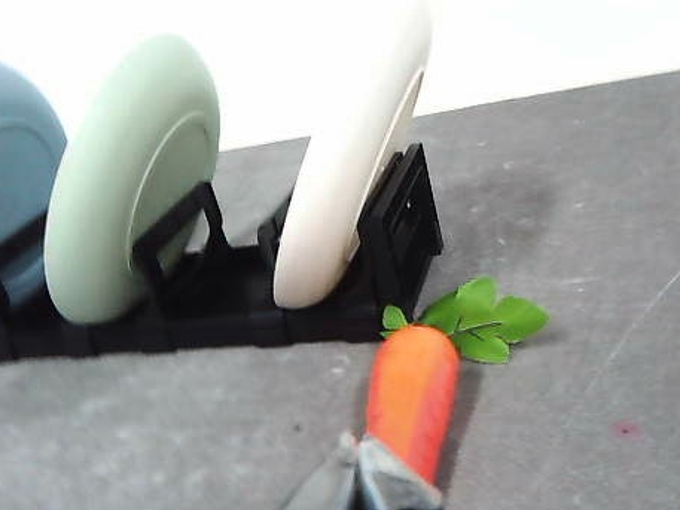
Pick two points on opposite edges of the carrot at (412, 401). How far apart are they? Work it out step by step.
Real size ≈ 4.0 cm
Edges: (369, 391), (453, 411)
Size in pixels = √((453 − 369)² + (411 − 391)²) = 86 px
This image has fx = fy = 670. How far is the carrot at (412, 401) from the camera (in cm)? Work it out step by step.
Depth = focal length × real size / size in pixels = 670 × 4.0 / 86 = 31.2 cm
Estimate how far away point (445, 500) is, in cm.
28.6
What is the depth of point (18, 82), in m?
0.468
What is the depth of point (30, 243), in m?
0.504
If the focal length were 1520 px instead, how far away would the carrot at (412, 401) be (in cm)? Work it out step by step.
Depth = focal length × real size / size in pixels = 1520 × 4.0 / 86 = 70.7 cm
